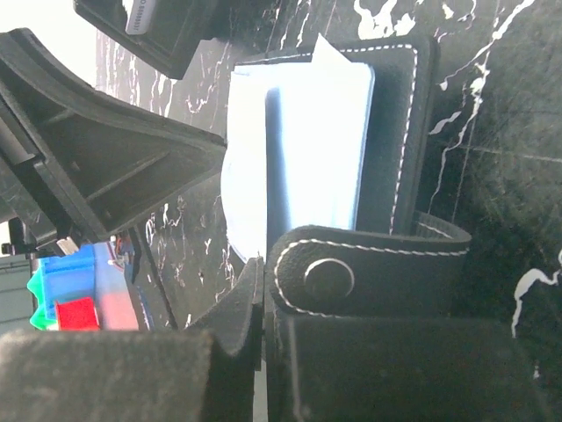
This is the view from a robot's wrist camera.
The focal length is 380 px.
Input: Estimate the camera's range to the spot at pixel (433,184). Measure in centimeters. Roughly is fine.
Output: 12 centimeters
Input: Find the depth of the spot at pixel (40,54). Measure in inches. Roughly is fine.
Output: 7 inches
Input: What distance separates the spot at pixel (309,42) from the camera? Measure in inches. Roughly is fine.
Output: 6 inches
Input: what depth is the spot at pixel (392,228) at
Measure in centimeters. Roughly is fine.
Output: 10 centimeters
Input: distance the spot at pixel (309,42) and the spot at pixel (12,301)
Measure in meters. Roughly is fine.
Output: 2.79 meters
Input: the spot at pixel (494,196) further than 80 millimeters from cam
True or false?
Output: true
